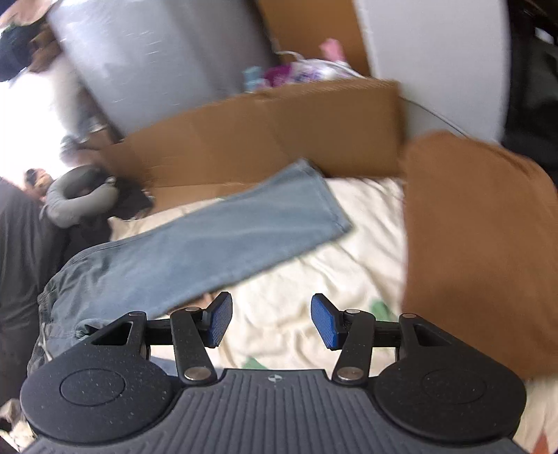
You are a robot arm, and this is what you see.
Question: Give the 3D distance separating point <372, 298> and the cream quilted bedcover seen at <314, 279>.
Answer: 9.7 cm

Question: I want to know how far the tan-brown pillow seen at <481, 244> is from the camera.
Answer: 20.8 cm

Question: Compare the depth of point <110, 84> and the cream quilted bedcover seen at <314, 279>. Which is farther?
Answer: point <110, 84>

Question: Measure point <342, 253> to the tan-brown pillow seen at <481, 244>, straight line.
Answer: 22.1 cm

